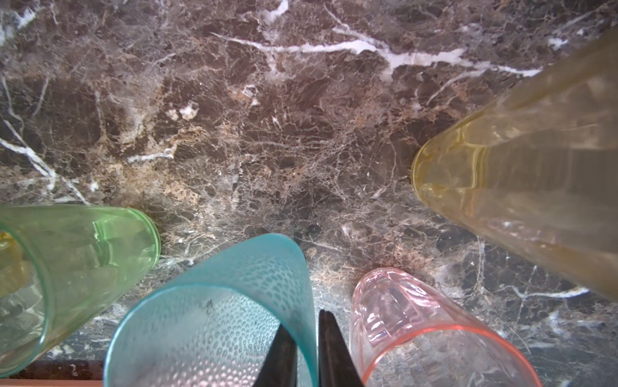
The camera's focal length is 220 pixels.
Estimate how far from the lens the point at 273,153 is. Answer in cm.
About 18.2 centimeters from the camera.
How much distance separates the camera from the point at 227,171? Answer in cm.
The depth is 18.6 centimeters.
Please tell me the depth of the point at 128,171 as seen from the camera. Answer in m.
Roughly 0.192 meters.
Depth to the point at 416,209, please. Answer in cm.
Roughly 17.9 centimeters from the viewpoint.
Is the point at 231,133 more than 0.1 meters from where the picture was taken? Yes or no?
yes
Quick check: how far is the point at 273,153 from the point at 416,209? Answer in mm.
Somewhere around 127 millimeters.
